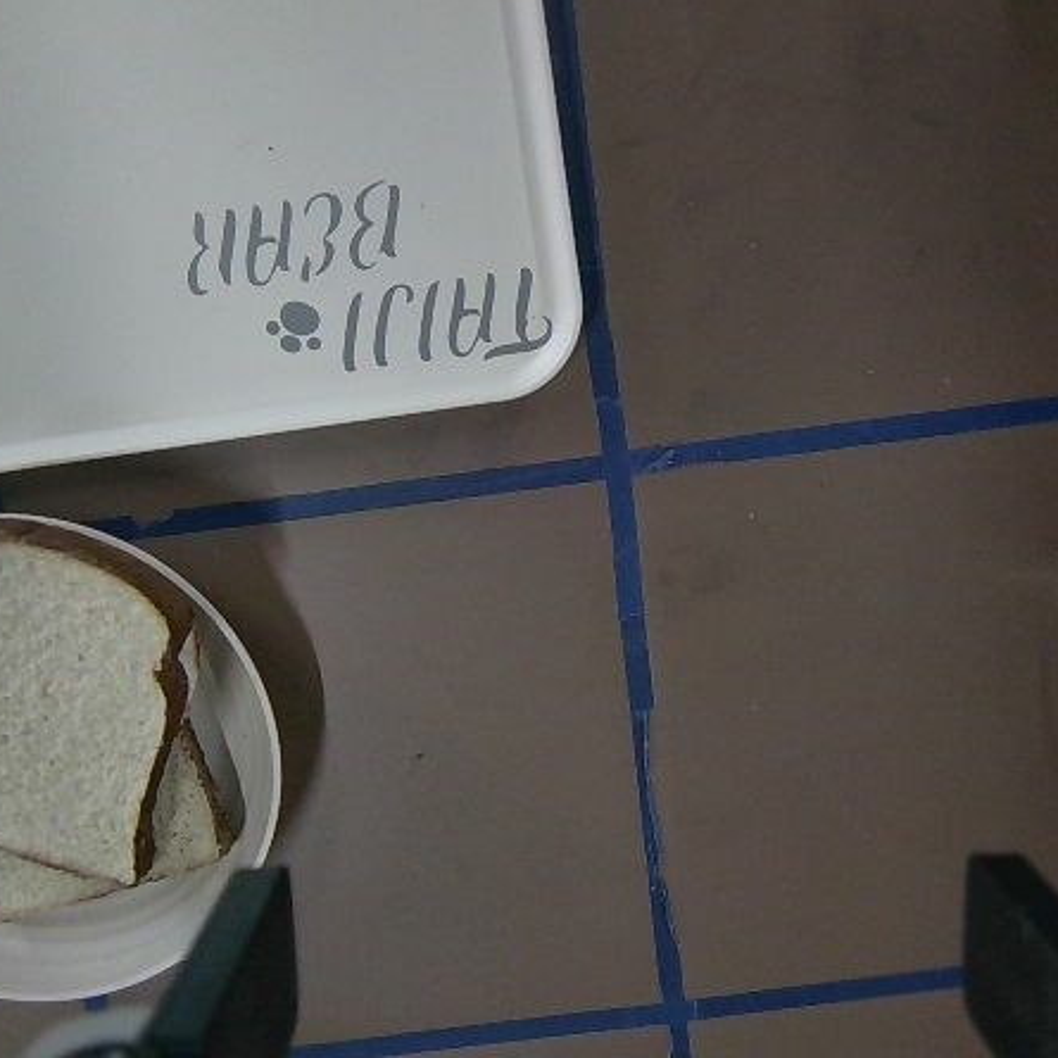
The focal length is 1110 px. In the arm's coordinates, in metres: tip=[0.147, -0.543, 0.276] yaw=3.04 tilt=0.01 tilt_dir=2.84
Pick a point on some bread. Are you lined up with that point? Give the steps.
Bread: at (36, 690)
Going straight down, the gripper lands at: (567, 562)
Gap right in the image ≈ -0.196 m
Gap up in the image ≈ -0.037 m
Image right, in the arm's axes = (cos(yaw), sin(yaw)) = (cos(3.04), sin(3.04)) = (-0.995, 0.101)
Image up, in the arm's axes = (-sin(yaw), cos(yaw)) = (-0.101, -0.995)
Move = gap right × image right + gap up × image up = -0.196 × (-0.995, 0.101) + (-0.037) × (-0.101, -0.995) = (0.199, 0.017) m
Target = tip + move = (0.147, -0.543) + (0.199, 0.017) = (0.346, -0.526) m
Length of the move = √(0.199² + 0.017²) = 0.200 m
Lined up (within 0.02 m)? 0.200 ≥ 0.02, so no
